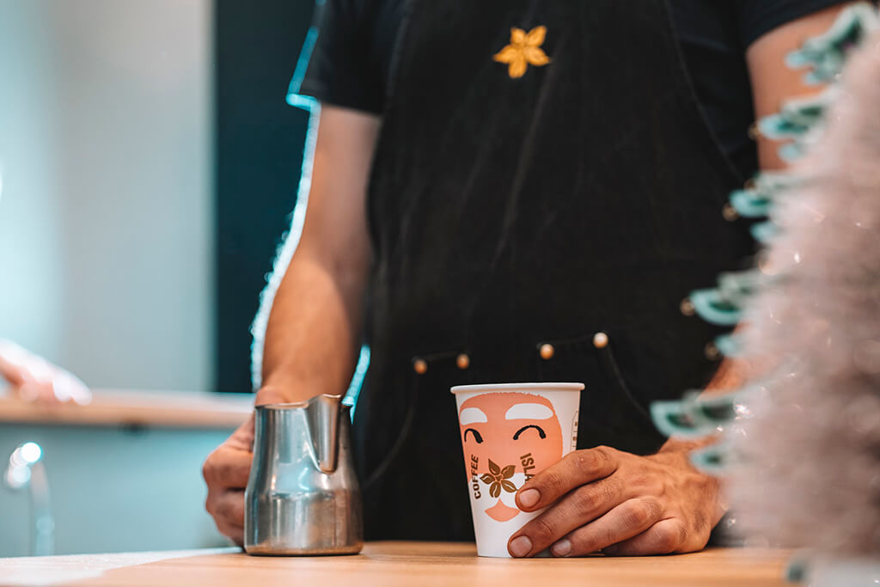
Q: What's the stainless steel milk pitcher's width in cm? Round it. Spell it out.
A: seven centimetres
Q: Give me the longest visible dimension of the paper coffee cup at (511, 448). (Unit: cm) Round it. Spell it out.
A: twelve centimetres
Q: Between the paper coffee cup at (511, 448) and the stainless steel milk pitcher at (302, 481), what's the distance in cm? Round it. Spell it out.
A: fifteen centimetres
